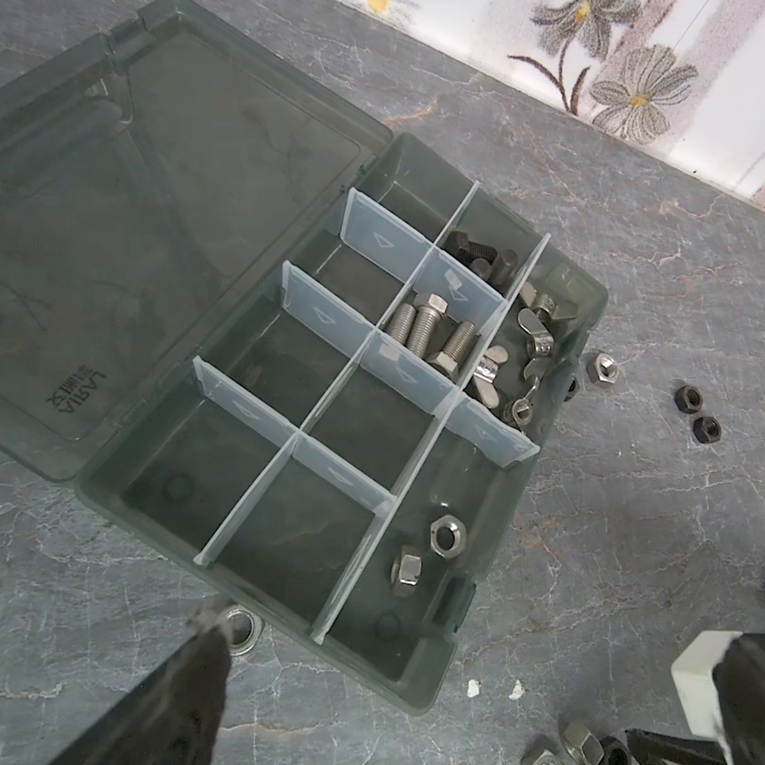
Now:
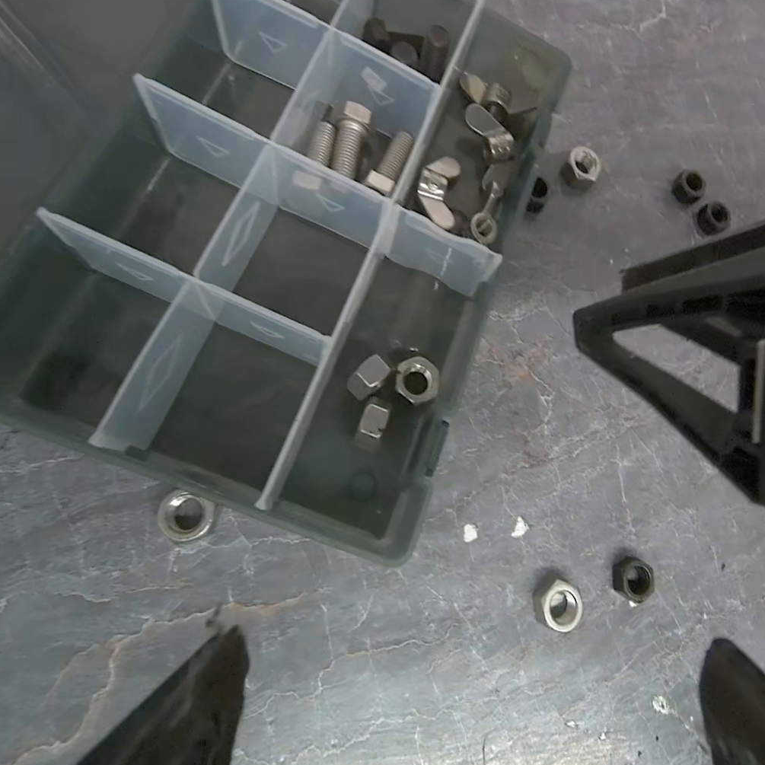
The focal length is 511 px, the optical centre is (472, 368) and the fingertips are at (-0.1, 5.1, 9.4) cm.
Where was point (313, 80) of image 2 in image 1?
[413, 280]
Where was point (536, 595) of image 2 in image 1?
[524, 763]
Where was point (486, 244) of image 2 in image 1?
[524, 429]
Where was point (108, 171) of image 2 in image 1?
[242, 324]
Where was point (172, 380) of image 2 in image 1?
[251, 505]
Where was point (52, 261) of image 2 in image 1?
[184, 391]
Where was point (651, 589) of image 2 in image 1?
out of view
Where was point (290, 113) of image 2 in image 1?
[393, 306]
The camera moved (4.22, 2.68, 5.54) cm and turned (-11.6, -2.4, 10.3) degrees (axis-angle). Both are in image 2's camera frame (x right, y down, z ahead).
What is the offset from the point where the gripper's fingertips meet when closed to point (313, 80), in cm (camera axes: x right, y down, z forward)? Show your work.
In image 1: (413, 280)
Lens distortion: small, but non-square pixels can throw off triangulation
Depth ≈ 26.6 cm
Right of the camera ≈ -8.3 cm
Down from the camera ≈ -14.1 cm
Offset = (right, down, depth) - fingertips = (-8.3, -14.1, 26.6) - (-0.1, 5.1, 9.4) = (-8.2, -19.2, 17.2) cm
If I closed now, would that point be between the fingertips? no
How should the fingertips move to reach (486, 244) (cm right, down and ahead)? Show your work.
In image 1: (524, 429)
Lens distortion: small, but non-square pixels can throw off triangulation
Depth ≈ 31.1 cm
Right of the camera ≈ 0.9 cm
Down from the camera ≈ -7.1 cm
Offset = (right, down, depth) - fingertips = (0.9, -7.1, 31.1) - (-0.1, 5.1, 9.4) = (1.0, -12.2, 21.7) cm
If I closed now, would that point be between the fingertips? no
